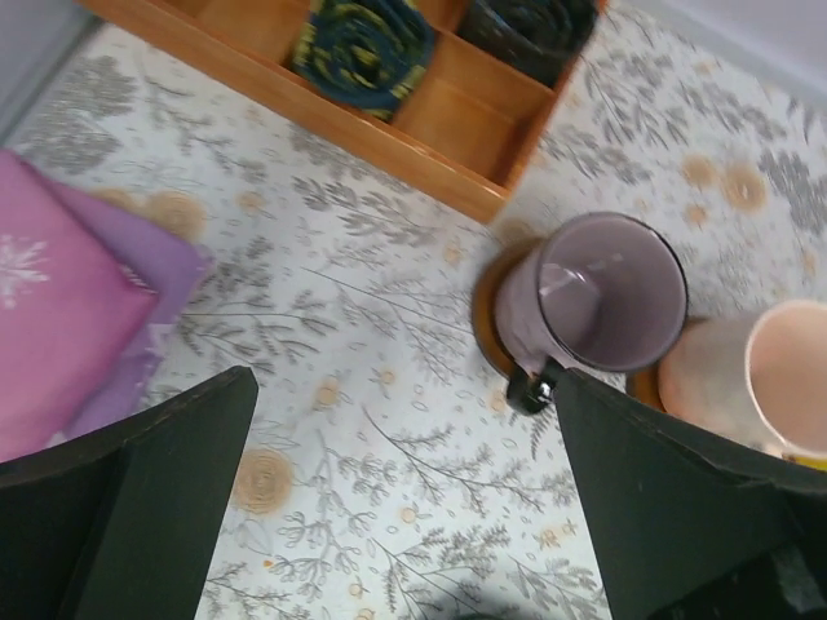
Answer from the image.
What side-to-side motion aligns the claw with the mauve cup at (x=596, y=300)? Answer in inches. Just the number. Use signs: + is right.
5.2
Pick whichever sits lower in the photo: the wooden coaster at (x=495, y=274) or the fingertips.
the fingertips
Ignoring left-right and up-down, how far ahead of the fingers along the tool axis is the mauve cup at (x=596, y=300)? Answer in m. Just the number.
0.154
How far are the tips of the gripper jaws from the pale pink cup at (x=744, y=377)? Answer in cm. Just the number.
22.1
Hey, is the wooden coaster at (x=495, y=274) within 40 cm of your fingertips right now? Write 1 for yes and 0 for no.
1
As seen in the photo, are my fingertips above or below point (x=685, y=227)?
below
